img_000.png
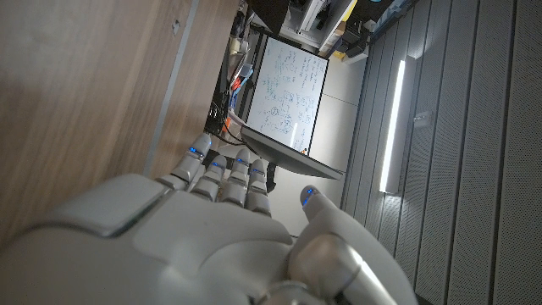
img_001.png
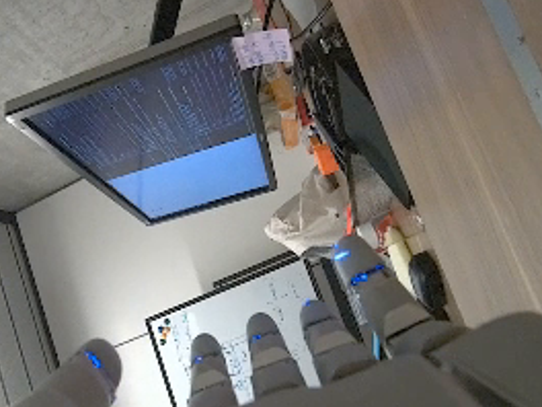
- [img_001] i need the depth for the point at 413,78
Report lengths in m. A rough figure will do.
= 0.41
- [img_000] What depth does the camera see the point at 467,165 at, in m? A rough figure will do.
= 1.19
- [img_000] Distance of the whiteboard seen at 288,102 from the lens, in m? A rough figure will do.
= 2.10
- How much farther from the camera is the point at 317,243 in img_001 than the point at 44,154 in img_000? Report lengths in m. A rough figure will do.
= 1.28
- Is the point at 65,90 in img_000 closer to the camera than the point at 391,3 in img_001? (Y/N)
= Y.
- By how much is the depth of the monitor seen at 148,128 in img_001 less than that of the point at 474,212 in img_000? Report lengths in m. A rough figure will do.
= 0.31
